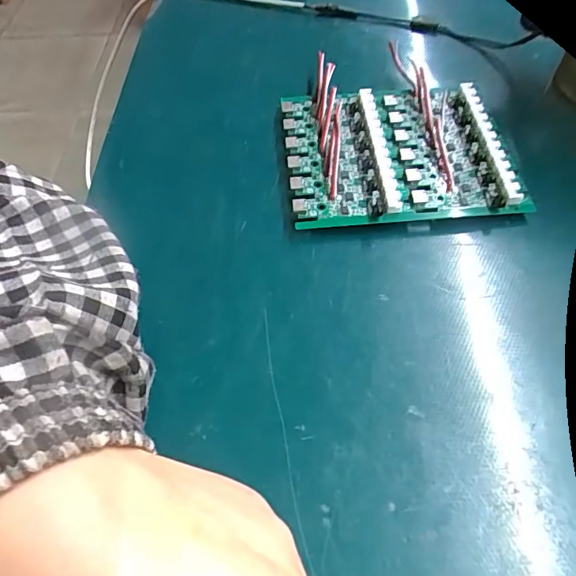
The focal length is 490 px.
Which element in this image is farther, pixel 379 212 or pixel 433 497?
pixel 379 212

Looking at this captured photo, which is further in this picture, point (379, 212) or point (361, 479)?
point (379, 212)

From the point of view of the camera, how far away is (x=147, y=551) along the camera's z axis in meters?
0.118

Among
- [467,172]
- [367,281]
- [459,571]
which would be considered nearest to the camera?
[459,571]

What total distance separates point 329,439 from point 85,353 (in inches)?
4.00

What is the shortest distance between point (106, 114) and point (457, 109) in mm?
326

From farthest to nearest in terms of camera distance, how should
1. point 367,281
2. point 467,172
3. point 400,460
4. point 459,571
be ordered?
point 467,172
point 367,281
point 400,460
point 459,571

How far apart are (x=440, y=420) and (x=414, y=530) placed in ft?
0.147

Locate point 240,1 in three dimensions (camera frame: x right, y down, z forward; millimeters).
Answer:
(-36, -215, 367)

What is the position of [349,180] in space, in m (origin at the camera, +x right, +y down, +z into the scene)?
(0.034, -0.058, 0.265)

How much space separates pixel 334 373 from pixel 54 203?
0.484ft

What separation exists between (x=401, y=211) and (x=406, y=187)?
0.018 m

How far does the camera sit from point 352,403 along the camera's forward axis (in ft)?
0.690

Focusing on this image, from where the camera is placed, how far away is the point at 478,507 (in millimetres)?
186

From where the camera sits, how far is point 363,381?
215mm

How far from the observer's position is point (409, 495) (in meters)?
0.190

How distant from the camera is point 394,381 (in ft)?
0.707

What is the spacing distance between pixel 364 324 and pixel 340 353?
19mm

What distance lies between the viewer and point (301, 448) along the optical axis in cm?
20.1

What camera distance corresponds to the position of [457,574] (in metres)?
0.175

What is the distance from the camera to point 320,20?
1.173 ft

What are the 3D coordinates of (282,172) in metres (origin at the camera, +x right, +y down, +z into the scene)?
(-0.003, -0.065, 0.273)
